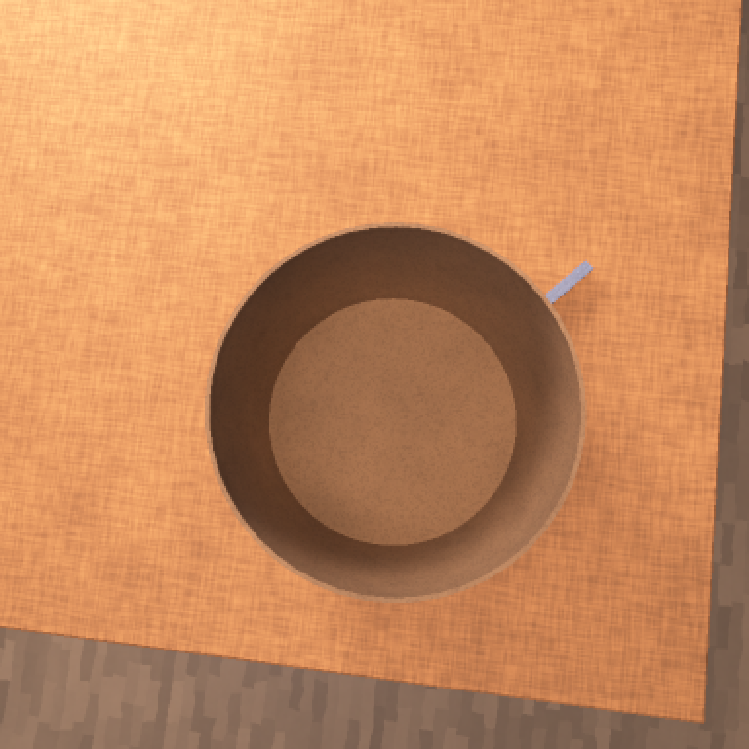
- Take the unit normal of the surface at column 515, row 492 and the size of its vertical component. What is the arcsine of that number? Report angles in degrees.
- 9°.
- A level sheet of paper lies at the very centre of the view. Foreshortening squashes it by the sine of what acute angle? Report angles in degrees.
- 83°.
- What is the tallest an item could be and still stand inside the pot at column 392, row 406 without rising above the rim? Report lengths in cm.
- 12.3 cm.
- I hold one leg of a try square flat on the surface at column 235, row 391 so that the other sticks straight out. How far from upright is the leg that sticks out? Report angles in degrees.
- 85°.
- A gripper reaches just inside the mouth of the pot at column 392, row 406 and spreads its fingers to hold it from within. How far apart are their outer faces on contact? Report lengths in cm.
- 20.5 cm.
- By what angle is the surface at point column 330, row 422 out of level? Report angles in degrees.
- 0°.
